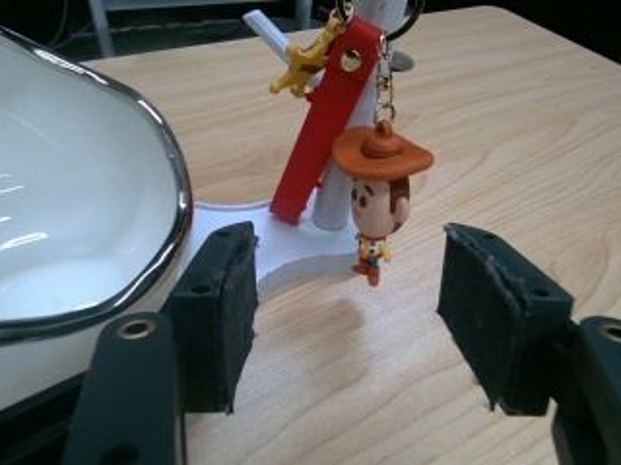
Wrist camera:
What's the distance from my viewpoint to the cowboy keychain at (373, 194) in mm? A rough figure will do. 168
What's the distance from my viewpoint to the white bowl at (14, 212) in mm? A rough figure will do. 175
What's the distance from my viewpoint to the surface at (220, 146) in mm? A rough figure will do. 289
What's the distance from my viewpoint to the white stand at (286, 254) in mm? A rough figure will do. 213
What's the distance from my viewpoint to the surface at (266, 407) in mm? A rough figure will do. 173
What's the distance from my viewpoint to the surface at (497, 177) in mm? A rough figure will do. 297
